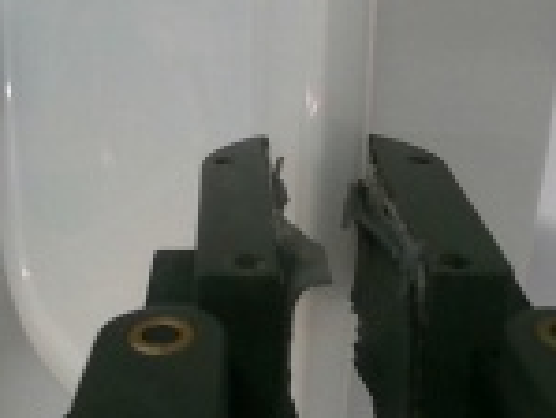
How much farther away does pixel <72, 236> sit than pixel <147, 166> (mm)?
~25 mm.

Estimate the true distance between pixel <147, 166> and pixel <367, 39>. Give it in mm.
~72 mm.

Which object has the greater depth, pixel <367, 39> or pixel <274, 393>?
Pixel <367, 39>.

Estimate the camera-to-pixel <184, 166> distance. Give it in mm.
~146 mm.

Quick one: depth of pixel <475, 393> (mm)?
~76 mm.

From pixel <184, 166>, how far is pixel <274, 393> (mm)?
~77 mm.

